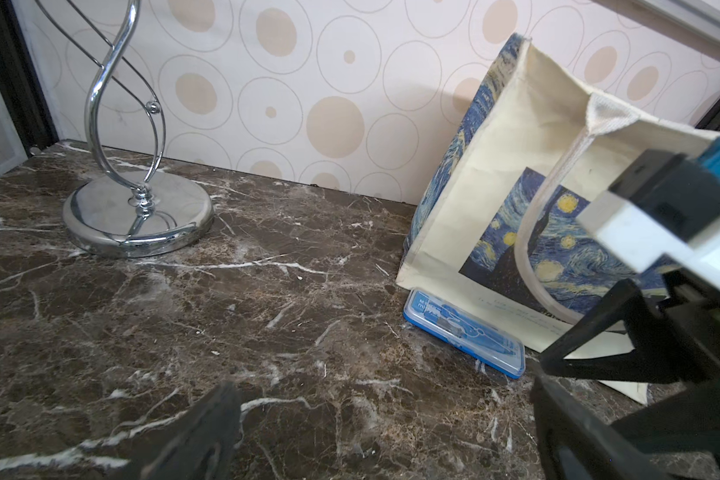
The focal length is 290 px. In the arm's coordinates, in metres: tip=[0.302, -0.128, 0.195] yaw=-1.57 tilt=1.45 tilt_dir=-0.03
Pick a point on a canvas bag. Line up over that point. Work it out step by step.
Canvas bag: pixel (476, 174)
Spot straight below the gripper: below the image
Offset right in the image ≈ 0.102 m
Offset up in the image ≈ 0.239 m
Image right, in the arm's axes = (cos(yaw), sin(yaw)) = (cos(-1.57), sin(-1.57)) = (0.001, -1.000)
Image up, in the arm's axes = (-sin(yaw), cos(yaw)) = (1.000, 0.001)
Move = offset right × image right + offset up × image up = 0.102 × (0.001, -1.000) + 0.239 × (1.000, 0.001) = (0.239, -0.102) m
Goal = tip + move = (0.302, -0.128) + (0.239, -0.102) = (0.541, -0.230) m
Distance to move = √(0.239² + (-0.102)²) = 0.260 m
Already lined up (within 0.02 m)? 0.260 ≥ 0.02, so no
